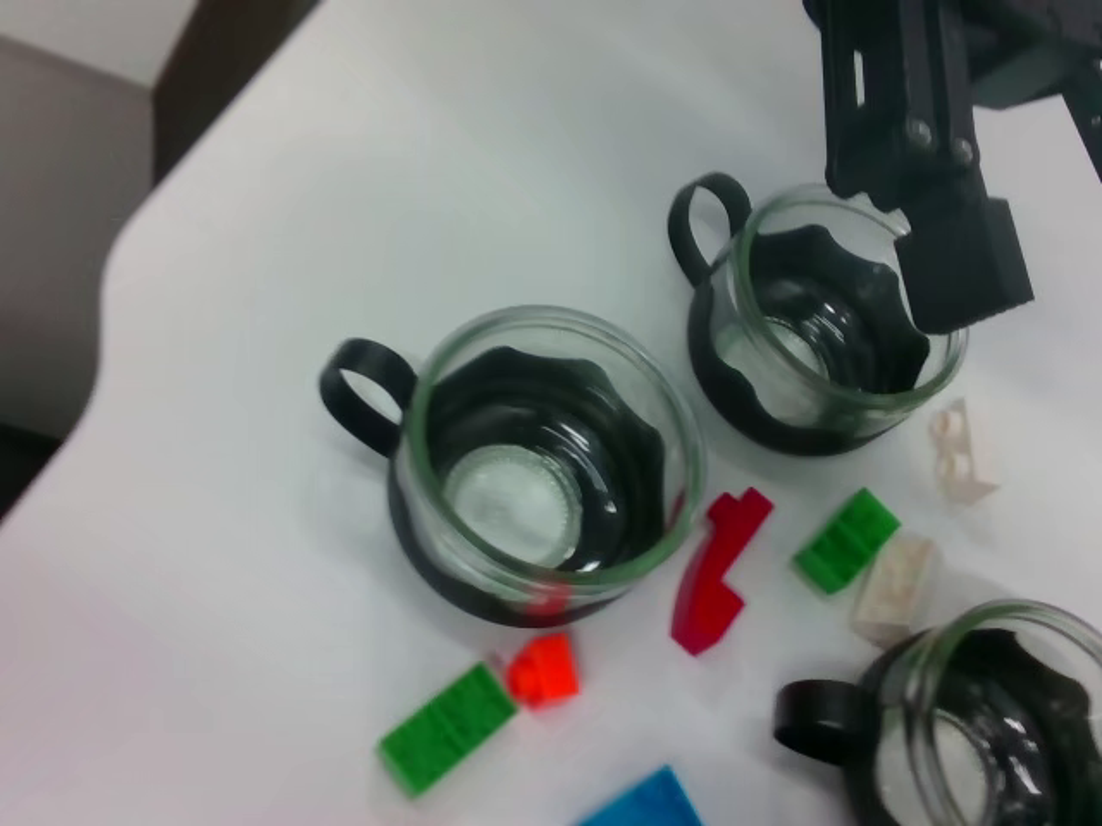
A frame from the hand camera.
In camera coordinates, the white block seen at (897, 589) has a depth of 31.6cm.
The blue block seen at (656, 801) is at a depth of 26.2cm.
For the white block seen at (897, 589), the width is 2.1cm.
